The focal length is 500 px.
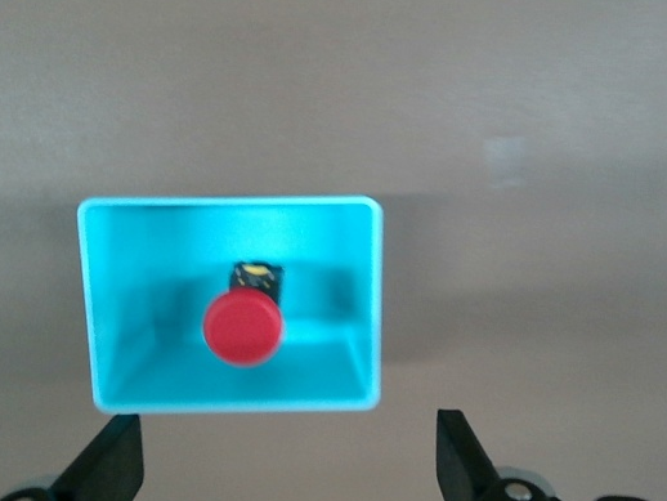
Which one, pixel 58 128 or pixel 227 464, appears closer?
pixel 58 128

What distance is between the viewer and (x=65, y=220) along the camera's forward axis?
297mm

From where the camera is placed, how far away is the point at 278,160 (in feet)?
0.975

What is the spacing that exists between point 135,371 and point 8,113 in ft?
0.552

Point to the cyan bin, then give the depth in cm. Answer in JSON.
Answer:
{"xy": [97, 307], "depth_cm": 24.1}

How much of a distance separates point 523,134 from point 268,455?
262mm

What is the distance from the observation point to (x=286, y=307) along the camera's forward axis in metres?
0.315

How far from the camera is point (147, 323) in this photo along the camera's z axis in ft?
0.989

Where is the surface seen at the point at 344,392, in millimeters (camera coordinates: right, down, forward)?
(6, 74, 265)

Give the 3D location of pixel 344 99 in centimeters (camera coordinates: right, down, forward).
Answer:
(0.6, -8.9, 29.2)

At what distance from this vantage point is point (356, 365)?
0.943 ft

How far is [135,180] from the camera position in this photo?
0.295 m

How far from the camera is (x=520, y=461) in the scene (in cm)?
34.3

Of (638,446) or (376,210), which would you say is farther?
(638,446)

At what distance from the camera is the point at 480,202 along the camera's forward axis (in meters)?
0.308

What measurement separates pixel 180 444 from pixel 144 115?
21.2 cm

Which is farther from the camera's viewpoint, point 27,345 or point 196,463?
point 196,463

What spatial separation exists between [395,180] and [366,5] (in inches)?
4.04

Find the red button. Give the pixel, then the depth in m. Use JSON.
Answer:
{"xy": [245, 326], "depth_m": 0.235}
